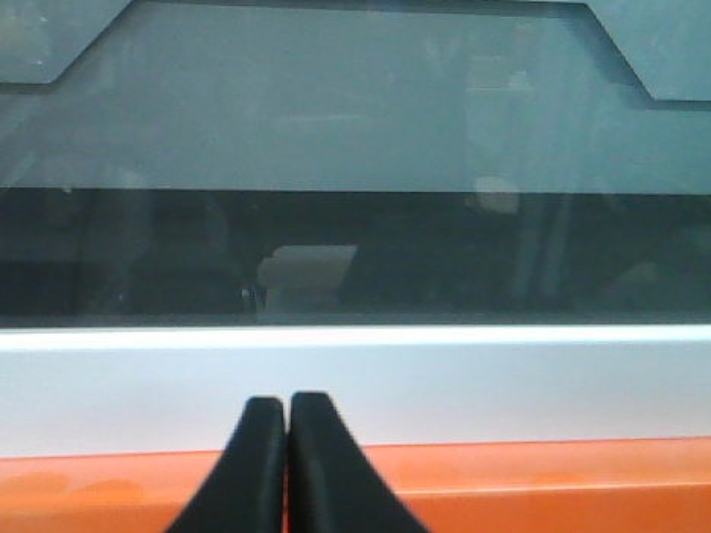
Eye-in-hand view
> Where along the depth axis is the spot at <235, 520>, counting from the camera? Use cm. Round it. Answer in a sentence.
From the viewpoint of this photo, the spot at <235, 520> is 8 centimetres away.
> Which sits further from the lens, the spot at <583, 139> or the spot at <626, 523>? Answer in a sentence.
Measured from the camera, the farther of the spot at <626, 523> and the spot at <583, 139> is the spot at <583, 139>.
> Let me know the depth of the spot at <695, 504>. Use cm. Round it. Answer in a sentence.
Judging by eye, the spot at <695, 504> is 23 centimetres from the camera.
> I need to know: is the spot at <181, 504> over 44 centimetres from the camera?
no
> between the spot at <414, 446> and the spot at <478, 57> which is further from camera
Answer in a sentence.
Between the spot at <414, 446> and the spot at <478, 57>, the more distant from the lens is the spot at <478, 57>.
